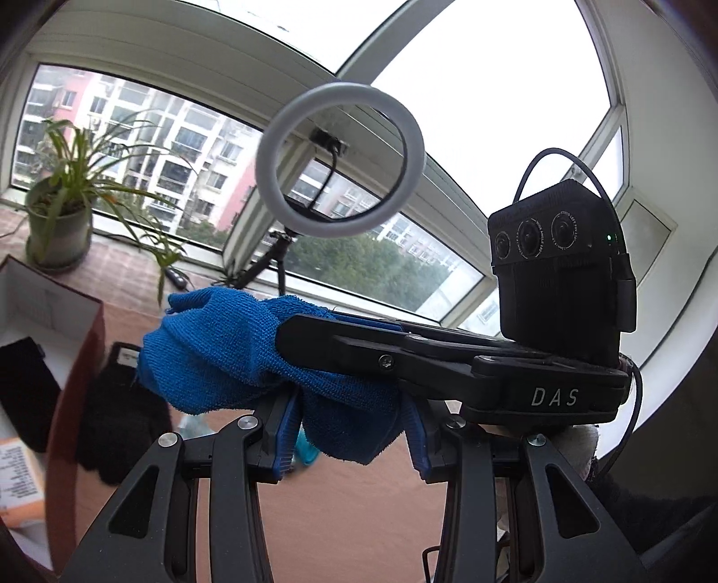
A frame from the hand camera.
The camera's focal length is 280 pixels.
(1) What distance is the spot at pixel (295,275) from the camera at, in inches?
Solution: 28.0 in
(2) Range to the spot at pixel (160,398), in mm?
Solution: 268 mm
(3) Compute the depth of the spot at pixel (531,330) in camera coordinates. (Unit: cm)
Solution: 12.6 cm
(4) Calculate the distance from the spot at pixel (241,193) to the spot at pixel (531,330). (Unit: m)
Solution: 0.551 m
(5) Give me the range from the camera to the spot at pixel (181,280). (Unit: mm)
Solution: 450 mm
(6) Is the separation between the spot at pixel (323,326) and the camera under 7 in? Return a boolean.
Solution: True
